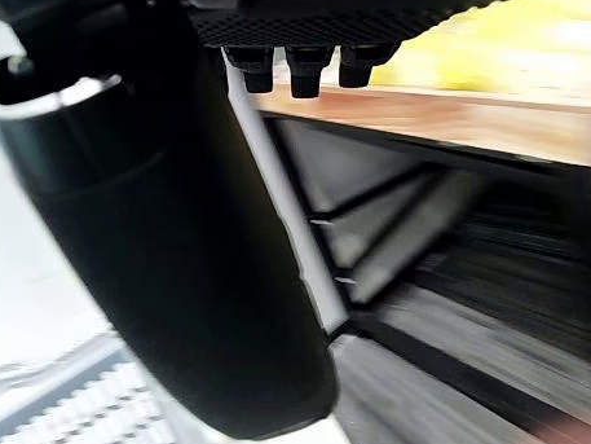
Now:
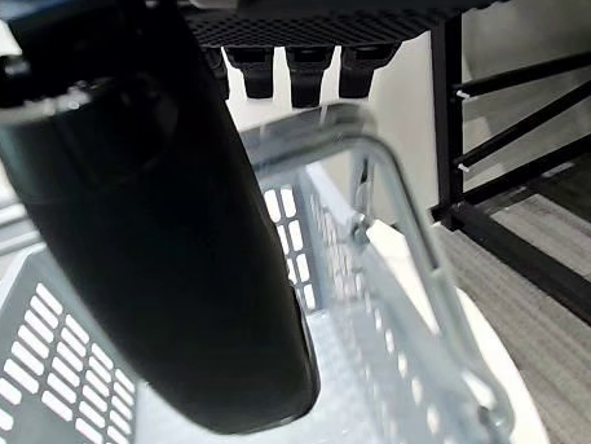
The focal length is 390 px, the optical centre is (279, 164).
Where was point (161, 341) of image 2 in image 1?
on the gripper
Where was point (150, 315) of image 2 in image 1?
on the gripper
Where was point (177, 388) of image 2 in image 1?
on the gripper
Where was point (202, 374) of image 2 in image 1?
on the gripper
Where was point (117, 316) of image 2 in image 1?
on the gripper
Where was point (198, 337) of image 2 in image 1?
on the gripper
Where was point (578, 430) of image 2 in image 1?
out of view
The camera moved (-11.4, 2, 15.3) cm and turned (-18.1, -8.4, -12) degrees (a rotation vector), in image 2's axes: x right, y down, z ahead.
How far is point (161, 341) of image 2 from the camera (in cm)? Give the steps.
Match in image 1: it moves with the camera, so can't triangulate
Depth by eye ≈ 6.9 cm
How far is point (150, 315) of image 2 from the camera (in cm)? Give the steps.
Match in image 1: it moves with the camera, so can't triangulate
Depth by eye ≈ 6.6 cm
